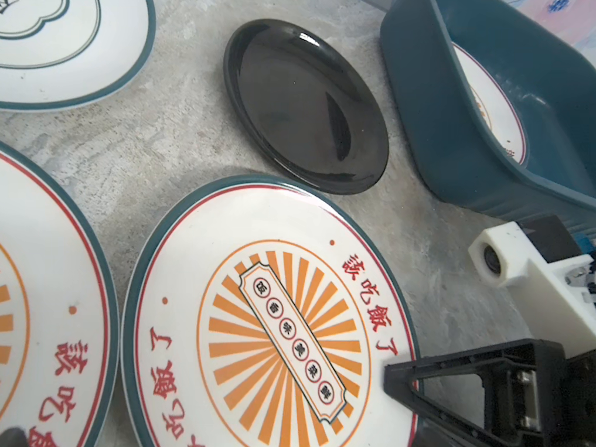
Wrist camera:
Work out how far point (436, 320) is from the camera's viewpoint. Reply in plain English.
The estimated depth of point (436, 320) from the camera is 315 mm.
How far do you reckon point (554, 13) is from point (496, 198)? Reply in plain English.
Going straight from point (554, 13) to point (496, 198) covers 399 mm.
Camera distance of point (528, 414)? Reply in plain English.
From the look of it, point (528, 414) is 218 mm from the camera.
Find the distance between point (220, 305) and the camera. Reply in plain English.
The z-distance from the camera to point (220, 305) is 209 mm.
